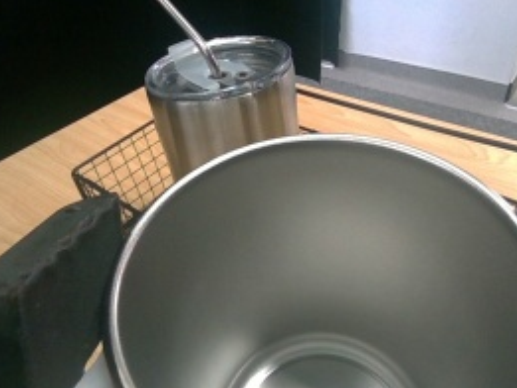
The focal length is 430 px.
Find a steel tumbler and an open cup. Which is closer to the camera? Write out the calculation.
Steel tumbler: at (220, 99), depth ≈ 22.2 cm
Open cup: at (335, 288), depth ≈ 11.5 cm
Depths: 11.5 < 22.2
Closer: open cup
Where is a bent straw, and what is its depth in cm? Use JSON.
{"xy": [181, 18], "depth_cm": 24.4}
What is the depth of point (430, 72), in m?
1.81
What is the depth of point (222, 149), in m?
0.23
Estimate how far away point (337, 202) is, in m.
0.11
